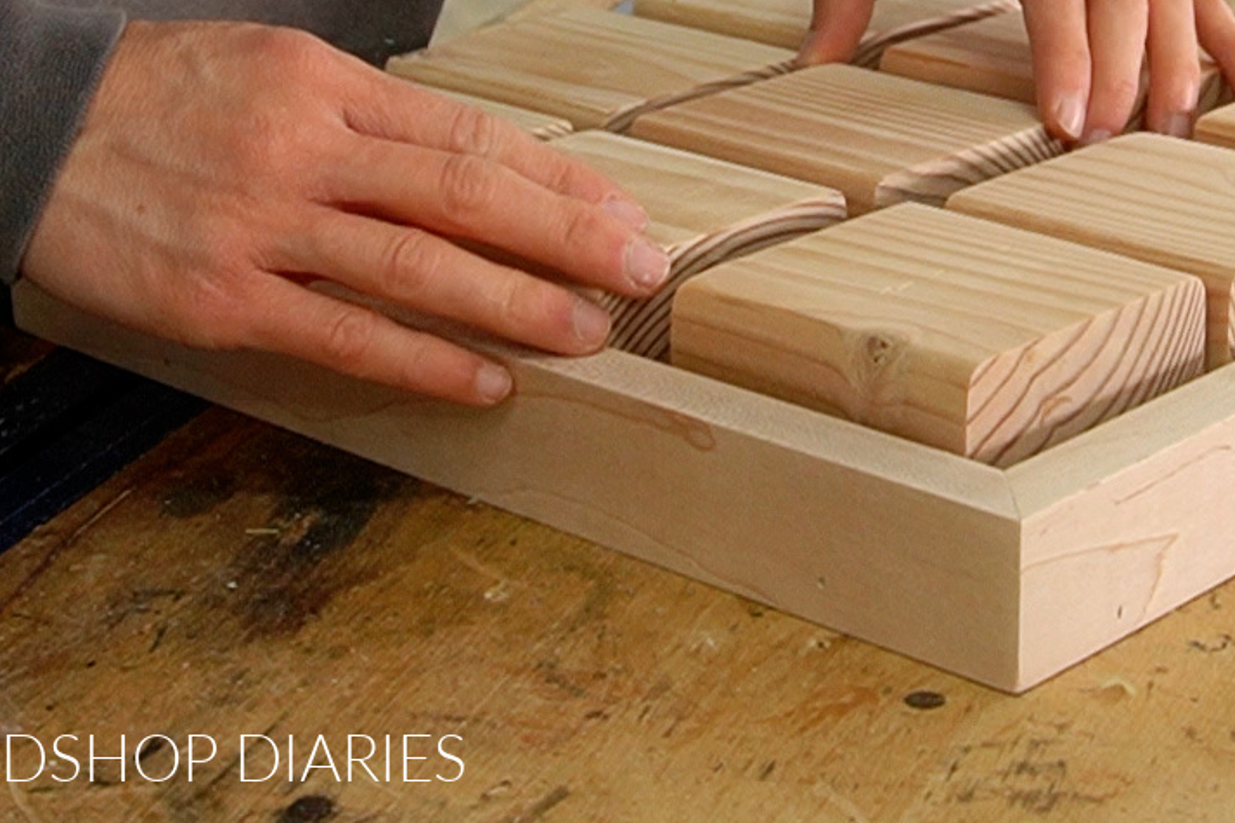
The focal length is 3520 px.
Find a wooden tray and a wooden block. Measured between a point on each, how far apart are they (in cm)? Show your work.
Wooden tray: pixel (1064, 499), depth ≈ 78.3 cm
Wooden block: pixel (944, 331), depth ≈ 82.3 cm
Gap in the image plane ≈ 4.4 cm
Depth gap = 82.3 - 78.3 = 4.0 cm
Total distance = sqrt(gap in the image plane^2 + depth gap^2) = sqrt(4.4^2 + 4.0^2) = 5.9 cm
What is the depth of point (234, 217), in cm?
85.0
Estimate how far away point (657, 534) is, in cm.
84.0
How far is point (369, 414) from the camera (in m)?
0.892
